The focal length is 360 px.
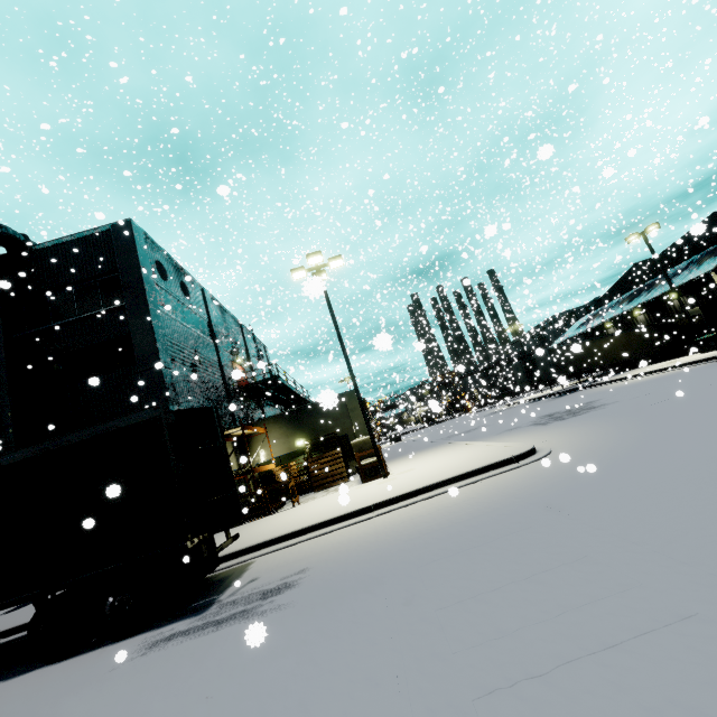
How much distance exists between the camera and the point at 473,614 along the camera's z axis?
12.3ft

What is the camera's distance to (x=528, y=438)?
47.5ft

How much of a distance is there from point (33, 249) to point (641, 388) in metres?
31.1

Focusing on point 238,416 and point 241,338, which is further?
point 241,338

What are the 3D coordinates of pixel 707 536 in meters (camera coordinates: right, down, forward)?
(3.66, 1.86, 3.76)

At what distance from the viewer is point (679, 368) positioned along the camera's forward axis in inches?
876

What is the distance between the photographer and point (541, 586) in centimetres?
384

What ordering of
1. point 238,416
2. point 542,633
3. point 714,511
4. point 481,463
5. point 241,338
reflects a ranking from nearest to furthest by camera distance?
1. point 542,633
2. point 714,511
3. point 481,463
4. point 238,416
5. point 241,338

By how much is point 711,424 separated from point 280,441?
20.0m

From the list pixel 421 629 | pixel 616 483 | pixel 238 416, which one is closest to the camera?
pixel 421 629

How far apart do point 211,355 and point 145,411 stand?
16271 mm

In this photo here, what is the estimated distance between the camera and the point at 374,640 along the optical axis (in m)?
3.86

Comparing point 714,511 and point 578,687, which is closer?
point 578,687

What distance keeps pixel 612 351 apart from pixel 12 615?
1653 inches

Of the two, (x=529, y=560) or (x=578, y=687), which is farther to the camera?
(x=529, y=560)

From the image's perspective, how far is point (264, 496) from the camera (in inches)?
590

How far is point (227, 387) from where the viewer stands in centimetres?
2347

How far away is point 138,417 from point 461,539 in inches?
260

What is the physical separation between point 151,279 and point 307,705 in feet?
60.3

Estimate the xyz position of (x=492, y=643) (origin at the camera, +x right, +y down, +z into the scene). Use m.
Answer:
(1.19, 2.54, 3.20)

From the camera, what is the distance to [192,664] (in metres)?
4.67

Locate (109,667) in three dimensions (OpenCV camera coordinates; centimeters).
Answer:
(-384, 475, 552)

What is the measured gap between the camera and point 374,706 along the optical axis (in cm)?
293
